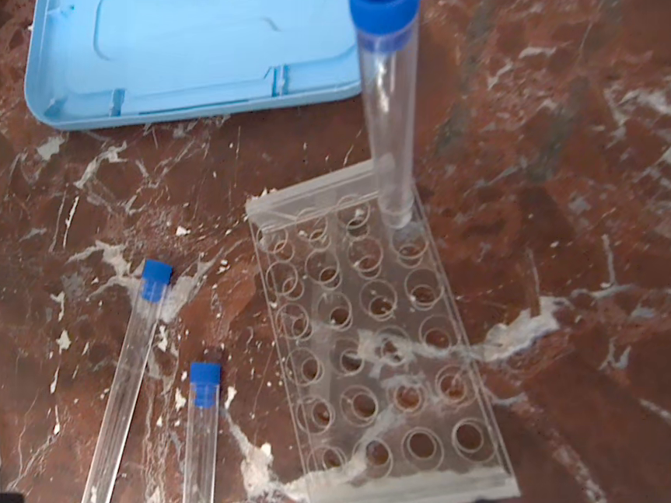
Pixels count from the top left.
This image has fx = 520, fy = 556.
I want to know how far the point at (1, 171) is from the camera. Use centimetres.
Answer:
Roughly 31.9 centimetres.
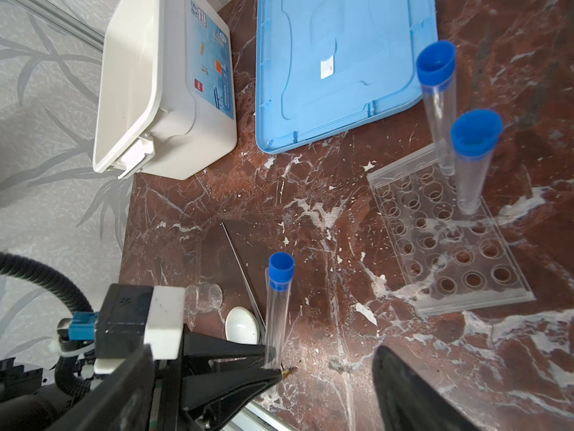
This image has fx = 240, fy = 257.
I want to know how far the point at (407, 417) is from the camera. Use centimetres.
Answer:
Roughly 7.7 centimetres.
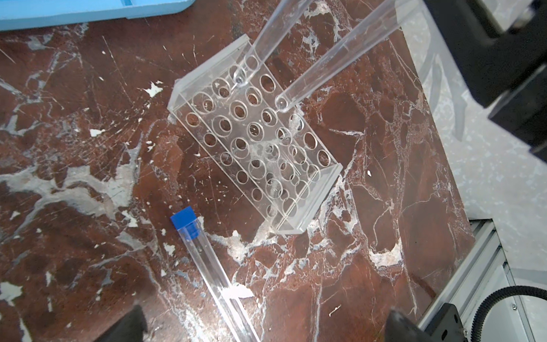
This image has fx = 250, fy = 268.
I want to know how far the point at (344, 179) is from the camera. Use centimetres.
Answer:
Roughly 27.6 centimetres.
